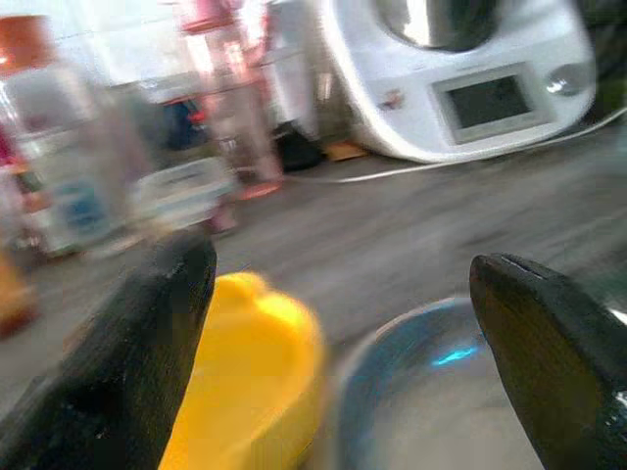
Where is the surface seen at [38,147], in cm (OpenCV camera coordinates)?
(-28.6, -8.9, 40.7)

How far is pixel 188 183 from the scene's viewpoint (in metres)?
0.436

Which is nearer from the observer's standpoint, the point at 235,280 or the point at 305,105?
the point at 235,280

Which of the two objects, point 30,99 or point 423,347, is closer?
point 423,347

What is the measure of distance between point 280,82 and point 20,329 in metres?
0.443

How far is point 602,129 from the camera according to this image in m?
0.485

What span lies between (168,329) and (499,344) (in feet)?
0.233

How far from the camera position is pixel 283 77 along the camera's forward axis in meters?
0.591

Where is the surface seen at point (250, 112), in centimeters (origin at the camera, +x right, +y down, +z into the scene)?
(-8.7, -15.7, 51.5)

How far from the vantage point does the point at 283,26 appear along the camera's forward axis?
627 millimetres

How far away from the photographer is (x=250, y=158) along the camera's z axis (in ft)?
1.739

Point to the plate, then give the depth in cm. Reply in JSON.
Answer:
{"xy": [421, 392], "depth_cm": 19.6}

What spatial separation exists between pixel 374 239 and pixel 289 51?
381 millimetres

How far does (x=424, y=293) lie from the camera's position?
27.4cm

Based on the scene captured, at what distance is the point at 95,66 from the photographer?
1.927 ft

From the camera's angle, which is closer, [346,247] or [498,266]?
[498,266]

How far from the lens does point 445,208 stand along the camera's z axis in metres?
0.387

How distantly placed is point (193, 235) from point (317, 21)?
540mm
